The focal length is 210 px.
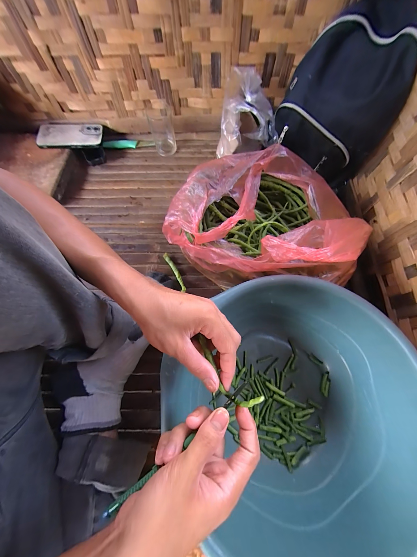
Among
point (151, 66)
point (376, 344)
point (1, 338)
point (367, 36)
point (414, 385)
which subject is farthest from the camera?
point (151, 66)

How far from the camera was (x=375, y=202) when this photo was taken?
1.453ft

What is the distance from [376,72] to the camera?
36.2cm

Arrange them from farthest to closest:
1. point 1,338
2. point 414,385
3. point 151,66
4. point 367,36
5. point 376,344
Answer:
point 151,66
point 367,36
point 376,344
point 414,385
point 1,338

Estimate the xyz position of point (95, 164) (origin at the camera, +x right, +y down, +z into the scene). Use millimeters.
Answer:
(-309, -313, 557)

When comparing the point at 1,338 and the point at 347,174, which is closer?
the point at 1,338

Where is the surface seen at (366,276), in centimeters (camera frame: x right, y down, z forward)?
(35.2, -0.6, 46.9)

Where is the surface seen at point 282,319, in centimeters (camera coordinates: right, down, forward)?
(14.4, 8.0, 41.0)

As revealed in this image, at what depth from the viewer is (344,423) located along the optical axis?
0.366 m

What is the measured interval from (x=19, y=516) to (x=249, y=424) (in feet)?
1.079

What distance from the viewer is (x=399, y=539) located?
242 millimetres

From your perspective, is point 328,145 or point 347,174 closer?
point 328,145

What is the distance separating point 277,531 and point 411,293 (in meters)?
0.414

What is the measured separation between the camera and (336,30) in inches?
14.89

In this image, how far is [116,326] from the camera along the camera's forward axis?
0.978 feet

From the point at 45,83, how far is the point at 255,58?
509 millimetres

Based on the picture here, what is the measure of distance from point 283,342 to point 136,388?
0.312 metres

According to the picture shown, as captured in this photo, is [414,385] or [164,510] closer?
[164,510]

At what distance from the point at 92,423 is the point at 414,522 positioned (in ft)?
1.435

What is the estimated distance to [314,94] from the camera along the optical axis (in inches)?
16.79

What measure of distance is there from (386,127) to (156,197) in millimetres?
510

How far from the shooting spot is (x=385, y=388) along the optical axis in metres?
0.328

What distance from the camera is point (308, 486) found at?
33.2 cm
